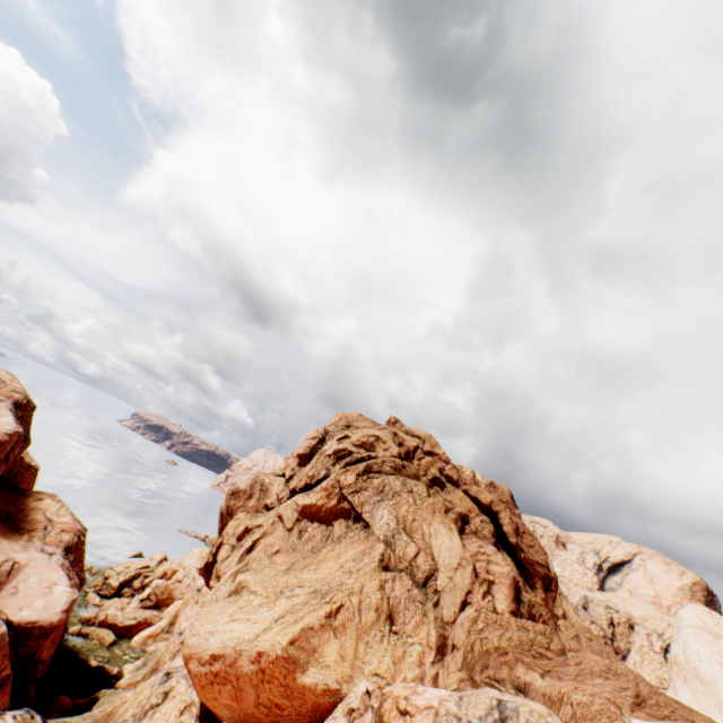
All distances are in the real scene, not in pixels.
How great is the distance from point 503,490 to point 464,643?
24.1 meters

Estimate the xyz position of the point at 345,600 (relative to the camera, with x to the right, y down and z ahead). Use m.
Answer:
(-1.15, 16.78, 25.39)

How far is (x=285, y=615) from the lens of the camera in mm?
24875

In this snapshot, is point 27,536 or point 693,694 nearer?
point 693,694

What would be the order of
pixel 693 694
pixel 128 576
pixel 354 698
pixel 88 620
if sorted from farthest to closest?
pixel 128 576
pixel 88 620
pixel 693 694
pixel 354 698

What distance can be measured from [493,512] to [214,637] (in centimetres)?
2824

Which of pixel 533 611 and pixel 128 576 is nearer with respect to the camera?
pixel 533 611

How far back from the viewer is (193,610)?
42.8m

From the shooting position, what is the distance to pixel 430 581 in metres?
28.8

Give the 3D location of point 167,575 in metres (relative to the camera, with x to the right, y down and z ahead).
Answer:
(-30.97, 34.22, 57.78)

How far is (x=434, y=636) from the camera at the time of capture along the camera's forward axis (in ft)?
85.0

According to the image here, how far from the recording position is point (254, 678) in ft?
73.9

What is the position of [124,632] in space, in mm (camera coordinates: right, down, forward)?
(-30729, 35130, 46938)

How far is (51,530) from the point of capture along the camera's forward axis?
32.9 metres

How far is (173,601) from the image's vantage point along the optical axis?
52906 millimetres

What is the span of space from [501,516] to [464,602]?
472 inches

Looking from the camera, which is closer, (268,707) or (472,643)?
(268,707)

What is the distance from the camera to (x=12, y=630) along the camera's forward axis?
25.1m

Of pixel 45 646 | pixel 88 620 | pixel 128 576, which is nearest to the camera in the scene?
pixel 45 646

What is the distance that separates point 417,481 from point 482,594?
408 inches

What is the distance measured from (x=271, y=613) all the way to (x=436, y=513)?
15.9 metres

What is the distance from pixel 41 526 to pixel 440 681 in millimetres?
35642

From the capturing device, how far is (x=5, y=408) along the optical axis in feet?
112
